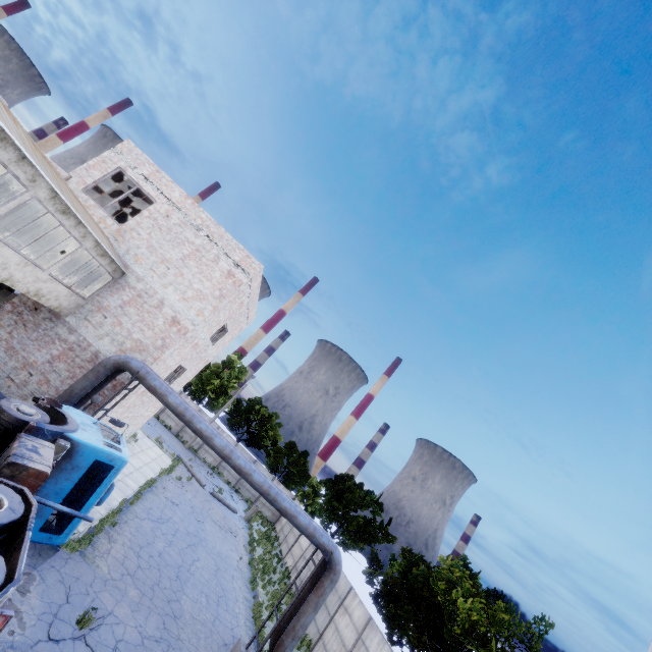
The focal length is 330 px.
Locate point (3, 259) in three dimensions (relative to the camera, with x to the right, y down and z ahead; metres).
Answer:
(-9.70, -2.01, 9.80)

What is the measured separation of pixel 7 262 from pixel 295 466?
36469mm

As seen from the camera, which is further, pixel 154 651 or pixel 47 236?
pixel 47 236

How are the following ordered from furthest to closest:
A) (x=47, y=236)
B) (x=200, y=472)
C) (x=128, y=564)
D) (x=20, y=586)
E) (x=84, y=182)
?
(x=200, y=472) → (x=84, y=182) → (x=47, y=236) → (x=128, y=564) → (x=20, y=586)

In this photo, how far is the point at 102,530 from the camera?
1222cm

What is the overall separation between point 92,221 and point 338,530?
30150 millimetres

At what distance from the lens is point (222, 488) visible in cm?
3038

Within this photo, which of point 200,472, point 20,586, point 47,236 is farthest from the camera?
point 200,472

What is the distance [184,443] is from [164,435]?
404 centimetres

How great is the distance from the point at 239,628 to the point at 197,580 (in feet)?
9.00

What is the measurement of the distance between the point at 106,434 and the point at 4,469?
12.5 meters

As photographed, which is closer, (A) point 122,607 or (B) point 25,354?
(A) point 122,607

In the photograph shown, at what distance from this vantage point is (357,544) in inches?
1113

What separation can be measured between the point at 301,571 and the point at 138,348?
1167 cm

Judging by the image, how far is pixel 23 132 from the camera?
8.98 metres

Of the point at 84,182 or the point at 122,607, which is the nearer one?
the point at 122,607

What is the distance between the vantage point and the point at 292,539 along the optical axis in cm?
2975

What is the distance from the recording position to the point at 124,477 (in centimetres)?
1781

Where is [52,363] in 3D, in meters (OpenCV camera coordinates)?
(-11.50, 1.56, 13.70)

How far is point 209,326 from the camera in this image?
17.5 metres

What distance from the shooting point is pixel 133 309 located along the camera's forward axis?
49.2 feet

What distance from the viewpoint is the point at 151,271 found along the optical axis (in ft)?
51.2

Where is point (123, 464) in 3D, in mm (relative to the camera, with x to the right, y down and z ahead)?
(-6261, 4274, 10094)
